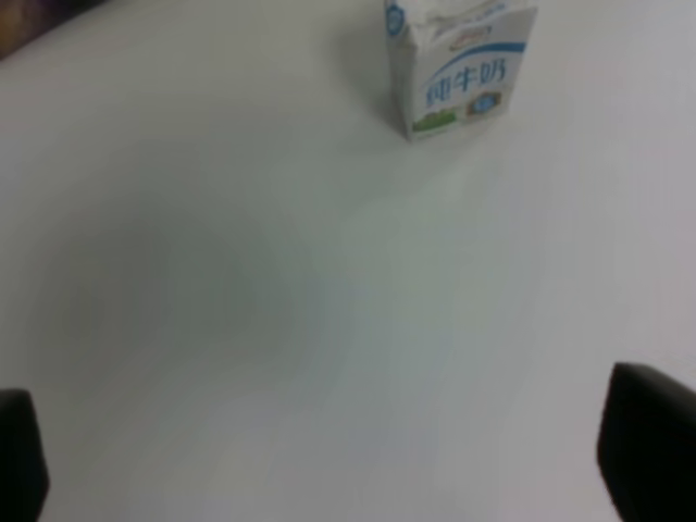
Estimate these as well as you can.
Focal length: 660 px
the point at (x=190, y=212) range from camera: 346 mm.
the point at (x=59, y=302) vs the point at (x=174, y=498) nearer camera: The point at (x=174, y=498).
the point at (x=573, y=273) range from camera: 307 mm.
the point at (x=468, y=390) depth value: 278 mm.
the point at (x=165, y=133) camera depth: 373 mm.
the point at (x=348, y=300) depth: 308 mm.
3D distance between the point at (x=573, y=273) and the point at (x=468, y=390): 78 mm.
